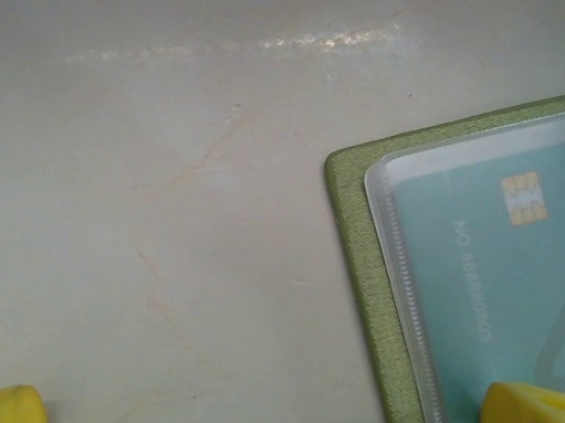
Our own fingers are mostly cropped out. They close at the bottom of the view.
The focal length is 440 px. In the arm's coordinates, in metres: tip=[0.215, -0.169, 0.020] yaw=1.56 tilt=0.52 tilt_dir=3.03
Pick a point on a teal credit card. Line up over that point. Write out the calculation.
Teal credit card: at (504, 232)
Spot straight below the gripper: (259, 397)
Error right in the image ≈ 0.060 m
Error up in the image ≈ 0.039 m
Image right, in the arm's axes = (cos(yaw), sin(yaw)) = (cos(1.56), sin(1.56)) = (0.011, 1.000)
Image up, in the arm's axes = (-sin(yaw), cos(yaw)) = (-1.000, 0.011)
Move = error right × image right + error up × image up = 0.060 × (0.011, 1.000) + 0.039 × (-1.000, 0.011) = (-0.038, 0.060) m
Target = tip + move = (0.215, -0.169) + (-0.038, 0.060) = (0.177, -0.109) m
Distance to move = √((-0.038)² + 0.060²) = 0.071 m
Lined up before moving (within 0.02 m)? 0.071 ≥ 0.02, so no
